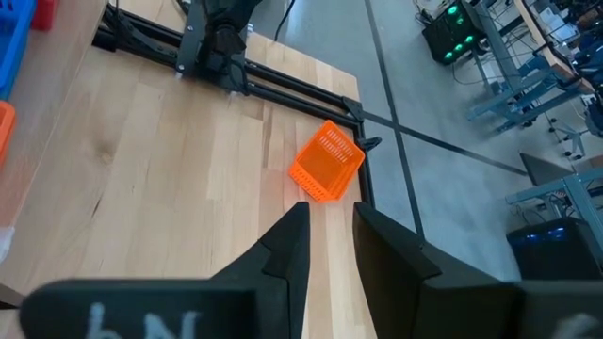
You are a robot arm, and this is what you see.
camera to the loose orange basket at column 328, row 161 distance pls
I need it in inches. 26.0 in
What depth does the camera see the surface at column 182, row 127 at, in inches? 20.4 in
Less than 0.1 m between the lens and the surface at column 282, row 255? yes
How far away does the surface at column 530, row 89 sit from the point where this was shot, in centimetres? 265.1 cm
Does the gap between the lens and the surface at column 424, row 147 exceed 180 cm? yes
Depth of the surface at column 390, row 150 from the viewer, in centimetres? 205.5 cm
